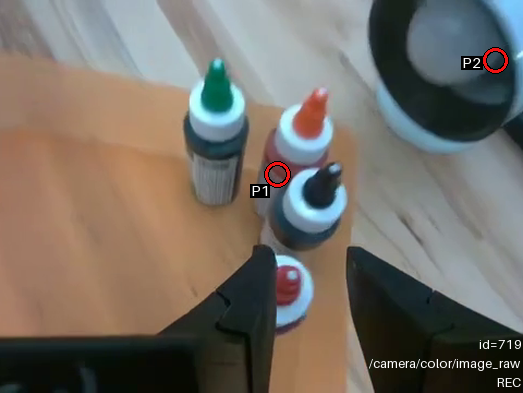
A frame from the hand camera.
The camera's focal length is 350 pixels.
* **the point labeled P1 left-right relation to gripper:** left
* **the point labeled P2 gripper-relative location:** 0.110 m to the right, 0.059 m up, 0.114 m forward
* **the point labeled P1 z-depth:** 0.188 m
